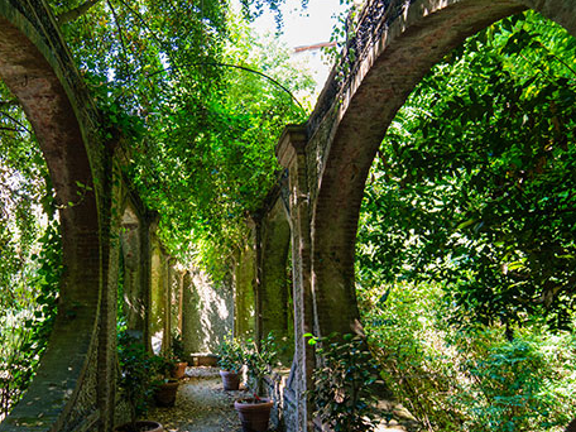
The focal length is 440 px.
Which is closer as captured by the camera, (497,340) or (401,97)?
(401,97)

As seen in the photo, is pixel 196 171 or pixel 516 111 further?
pixel 196 171

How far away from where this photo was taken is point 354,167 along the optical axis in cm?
412

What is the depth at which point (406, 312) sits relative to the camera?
217 inches

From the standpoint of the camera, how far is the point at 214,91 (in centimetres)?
622

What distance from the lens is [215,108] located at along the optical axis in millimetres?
5694

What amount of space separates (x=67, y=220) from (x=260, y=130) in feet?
13.4

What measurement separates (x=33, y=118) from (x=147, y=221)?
183 inches

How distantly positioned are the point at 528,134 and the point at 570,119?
285 mm

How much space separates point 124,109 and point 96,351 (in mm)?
2434

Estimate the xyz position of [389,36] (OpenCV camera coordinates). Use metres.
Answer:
(0.61, -1.12, 2.98)

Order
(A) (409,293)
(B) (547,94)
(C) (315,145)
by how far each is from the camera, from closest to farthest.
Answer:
(B) (547,94), (C) (315,145), (A) (409,293)

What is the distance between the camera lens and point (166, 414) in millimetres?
6768

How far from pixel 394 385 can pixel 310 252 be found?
77.5 inches

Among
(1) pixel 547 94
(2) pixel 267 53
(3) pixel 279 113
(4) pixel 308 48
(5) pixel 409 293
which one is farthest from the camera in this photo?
(4) pixel 308 48

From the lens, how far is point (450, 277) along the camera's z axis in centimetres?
365

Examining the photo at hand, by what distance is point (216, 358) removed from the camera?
1299 centimetres

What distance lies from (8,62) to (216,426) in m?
5.49

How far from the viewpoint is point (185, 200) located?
671cm

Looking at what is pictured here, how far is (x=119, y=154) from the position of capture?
4466 mm

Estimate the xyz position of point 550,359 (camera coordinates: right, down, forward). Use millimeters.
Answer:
(2321, 1314, 4364)

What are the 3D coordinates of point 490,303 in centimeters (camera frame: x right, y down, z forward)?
(145, 66, 349)

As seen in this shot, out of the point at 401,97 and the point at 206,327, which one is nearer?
the point at 401,97
